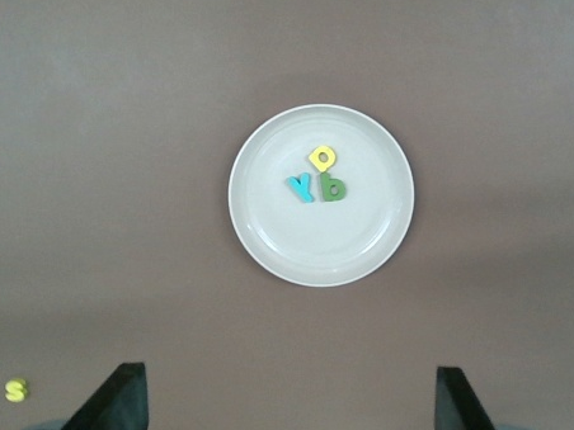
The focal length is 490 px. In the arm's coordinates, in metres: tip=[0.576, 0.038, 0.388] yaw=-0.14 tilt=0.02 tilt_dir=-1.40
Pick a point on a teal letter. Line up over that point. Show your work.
Teal letter: at (301, 187)
Where the gripper would land: (312, 204)
Offset right in the picture ≈ -0.012 m
Offset up in the picture ≈ 0.021 m
Picture right, in the arm's axes = (cos(yaw), sin(yaw)) = (cos(-0.14), sin(-0.14)) = (0.990, -0.140)
Picture up, in the arm's axes = (-sin(yaw), cos(yaw)) = (0.140, 0.990)
Move = offset right · picture right + offset up · picture up = -0.012 · (0.990, -0.140) + 0.021 · (0.140, 0.990) = (-0.009, 0.022) m
Goal = tip + move = (0.576, 0.038) + (-0.009, 0.022) = (0.567, 0.060) m
Length of the move = √((-0.009)² + 0.022²) = 0.024 m
Already lined up (within 0.02 m)? 0.024 ≥ 0.02, so no
